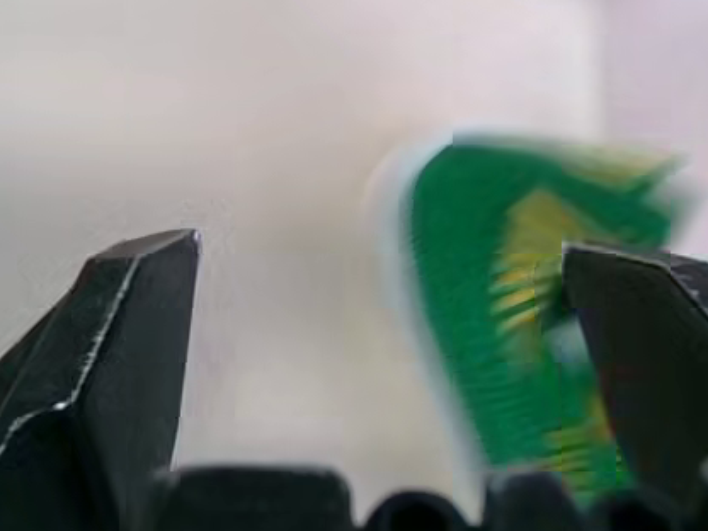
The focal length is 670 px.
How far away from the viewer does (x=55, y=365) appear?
2.48 inches

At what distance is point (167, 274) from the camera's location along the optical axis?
0.09 meters

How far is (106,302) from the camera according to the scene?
71 mm

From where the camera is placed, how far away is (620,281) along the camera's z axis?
8.8 cm

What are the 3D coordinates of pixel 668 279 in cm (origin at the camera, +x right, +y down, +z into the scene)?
(3.6, 0.2, 7.7)

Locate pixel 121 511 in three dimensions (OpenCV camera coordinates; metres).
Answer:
(-0.023, 0.024, 0.067)

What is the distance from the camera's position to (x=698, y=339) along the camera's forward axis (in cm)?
7.1

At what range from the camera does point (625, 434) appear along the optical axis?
87 mm

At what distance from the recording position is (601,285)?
0.308ft

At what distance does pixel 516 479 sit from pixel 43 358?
45 mm

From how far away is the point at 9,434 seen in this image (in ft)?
0.19

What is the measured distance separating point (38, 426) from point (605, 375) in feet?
0.23

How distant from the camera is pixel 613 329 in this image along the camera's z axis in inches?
3.54

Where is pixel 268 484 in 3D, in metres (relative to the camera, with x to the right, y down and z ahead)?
(-0.007, 0.018, 0.056)
